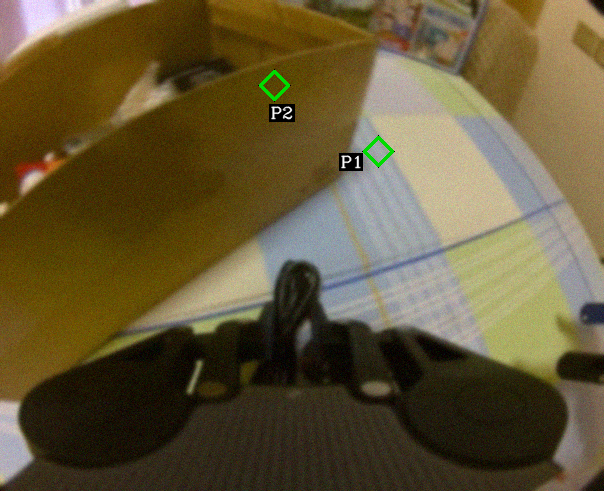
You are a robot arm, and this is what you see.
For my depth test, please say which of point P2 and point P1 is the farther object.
point P1
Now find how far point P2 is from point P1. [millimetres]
approximately 185 mm
